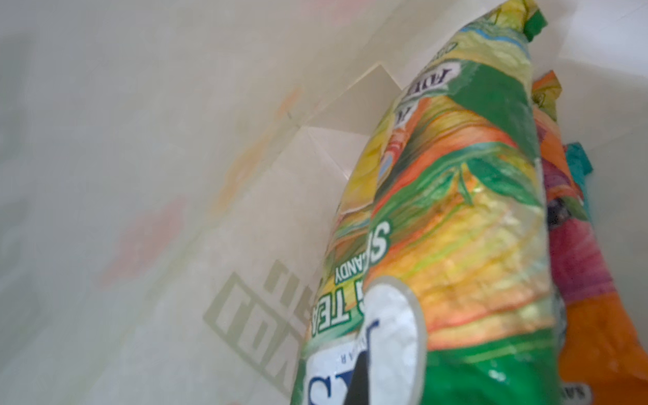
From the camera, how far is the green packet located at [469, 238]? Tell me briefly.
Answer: Approximately 2.6 inches.
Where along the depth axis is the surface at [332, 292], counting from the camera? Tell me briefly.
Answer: I'd say 4.2 inches.
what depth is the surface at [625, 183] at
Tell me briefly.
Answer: It's about 6.3 inches away.
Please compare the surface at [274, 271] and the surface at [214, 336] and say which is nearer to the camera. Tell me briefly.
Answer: I'd say the surface at [214, 336].
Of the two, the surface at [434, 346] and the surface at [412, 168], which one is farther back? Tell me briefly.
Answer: The surface at [412, 168] is the more distant one.
